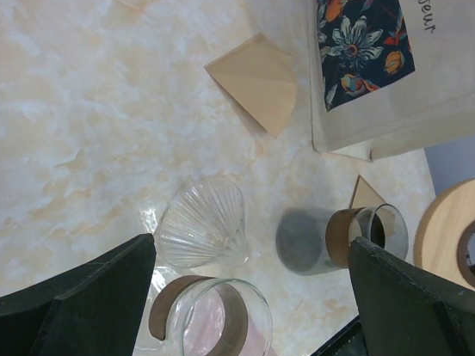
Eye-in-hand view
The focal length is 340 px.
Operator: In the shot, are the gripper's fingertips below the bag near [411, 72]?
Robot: yes
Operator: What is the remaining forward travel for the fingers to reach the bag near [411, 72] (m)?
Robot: 0.279 metres
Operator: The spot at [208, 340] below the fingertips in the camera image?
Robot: yes
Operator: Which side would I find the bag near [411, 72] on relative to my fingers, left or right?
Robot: right
